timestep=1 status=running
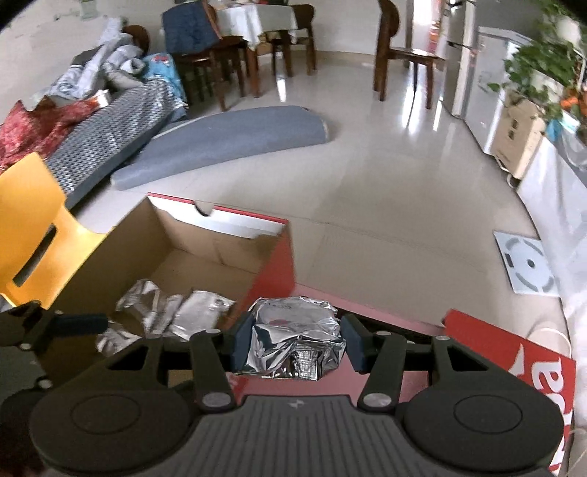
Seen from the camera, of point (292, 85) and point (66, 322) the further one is point (292, 85).
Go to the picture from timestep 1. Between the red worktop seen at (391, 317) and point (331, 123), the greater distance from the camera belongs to point (331, 123).
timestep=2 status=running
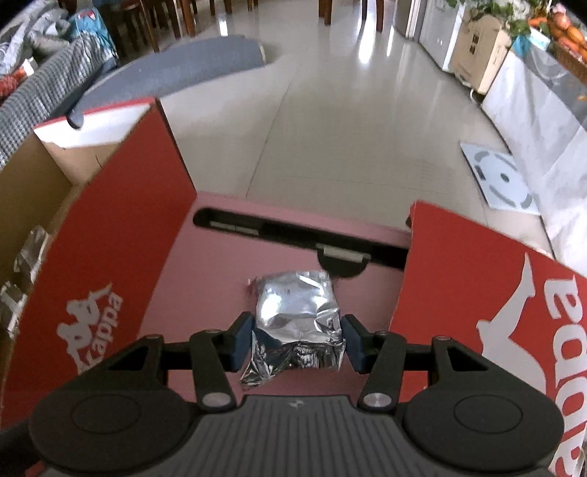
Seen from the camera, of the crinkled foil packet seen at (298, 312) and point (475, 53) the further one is point (475, 53).
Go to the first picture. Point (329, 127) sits 1.32 m from the camera.
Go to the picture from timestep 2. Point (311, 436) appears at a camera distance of 0.04 m.
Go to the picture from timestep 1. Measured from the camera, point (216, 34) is 1.15 m away.
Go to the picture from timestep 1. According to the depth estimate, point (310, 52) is 2.16 m from the camera.
